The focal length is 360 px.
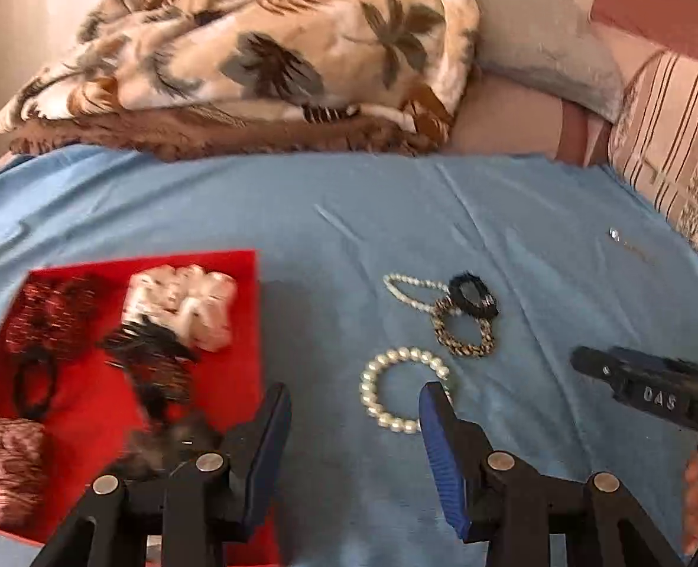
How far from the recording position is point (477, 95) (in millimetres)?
534

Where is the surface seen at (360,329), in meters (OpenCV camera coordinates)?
(0.009, 0.036, 0.282)

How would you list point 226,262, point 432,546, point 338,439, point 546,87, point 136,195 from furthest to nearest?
1. point 546,87
2. point 136,195
3. point 226,262
4. point 338,439
5. point 432,546

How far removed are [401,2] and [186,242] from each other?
44.2 centimetres

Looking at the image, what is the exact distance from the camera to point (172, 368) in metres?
0.194

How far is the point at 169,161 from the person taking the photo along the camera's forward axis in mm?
479

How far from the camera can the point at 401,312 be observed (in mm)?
299

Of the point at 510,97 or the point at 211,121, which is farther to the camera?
the point at 510,97

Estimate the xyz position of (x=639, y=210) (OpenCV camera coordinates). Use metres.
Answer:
(0.547, -0.146, 0.512)

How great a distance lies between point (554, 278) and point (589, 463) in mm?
209

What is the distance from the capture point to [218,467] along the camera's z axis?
67 millimetres

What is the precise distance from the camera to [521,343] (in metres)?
0.282

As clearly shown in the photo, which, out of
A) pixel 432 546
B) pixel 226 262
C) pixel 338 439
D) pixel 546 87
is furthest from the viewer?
pixel 546 87

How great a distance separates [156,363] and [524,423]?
24.9 cm

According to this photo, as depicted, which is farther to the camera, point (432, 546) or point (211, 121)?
point (211, 121)

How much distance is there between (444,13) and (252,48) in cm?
28.5

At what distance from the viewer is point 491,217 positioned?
421 mm

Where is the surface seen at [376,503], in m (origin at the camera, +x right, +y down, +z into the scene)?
(0.016, 0.127, 0.181)

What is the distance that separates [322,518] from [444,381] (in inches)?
5.08

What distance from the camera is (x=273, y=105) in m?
0.465

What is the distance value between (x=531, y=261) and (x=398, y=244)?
0.153 metres

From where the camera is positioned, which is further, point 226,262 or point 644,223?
point 644,223

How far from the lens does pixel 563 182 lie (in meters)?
0.536
